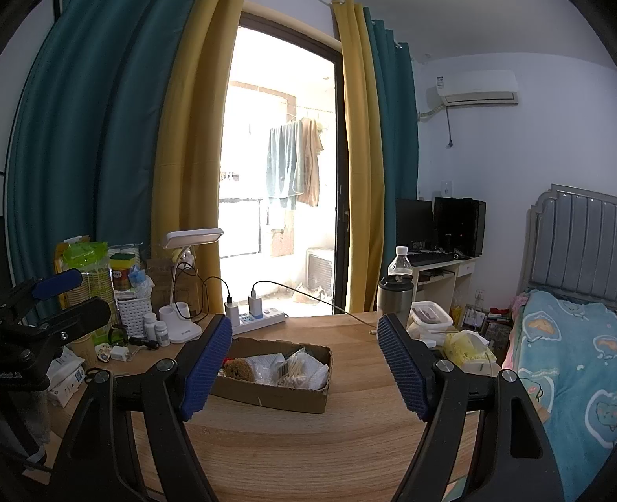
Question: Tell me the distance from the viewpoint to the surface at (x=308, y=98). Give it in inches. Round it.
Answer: It's 69in away.

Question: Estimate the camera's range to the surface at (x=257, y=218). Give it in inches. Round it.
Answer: Estimated at 82in.

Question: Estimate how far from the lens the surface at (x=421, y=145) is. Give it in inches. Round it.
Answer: 82in.

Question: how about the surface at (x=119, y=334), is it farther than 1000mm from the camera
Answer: No.

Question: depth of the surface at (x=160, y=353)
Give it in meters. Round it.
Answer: The camera is 0.47m from the surface at (x=160, y=353).

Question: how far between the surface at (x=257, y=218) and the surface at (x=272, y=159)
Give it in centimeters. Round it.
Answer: About 53cm, straight-line.

